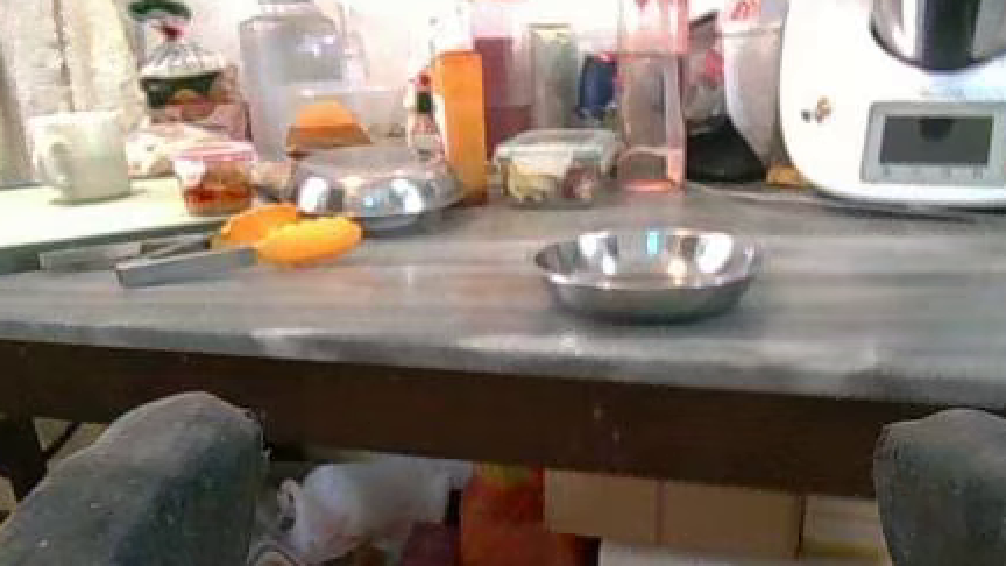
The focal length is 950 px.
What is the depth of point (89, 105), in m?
1.319
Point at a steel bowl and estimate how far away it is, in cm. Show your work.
Location: (383, 187)
Opposite edges: (294, 187), (459, 187)
Size in pixels = 459 - 294 = 165 px
Physical size ≈ 15.3 cm
Depth = focal length · physical size / size in pixels = 950 · 15.3 / 165 = 88.1 cm
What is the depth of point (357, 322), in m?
0.613
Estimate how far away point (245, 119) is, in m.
1.249
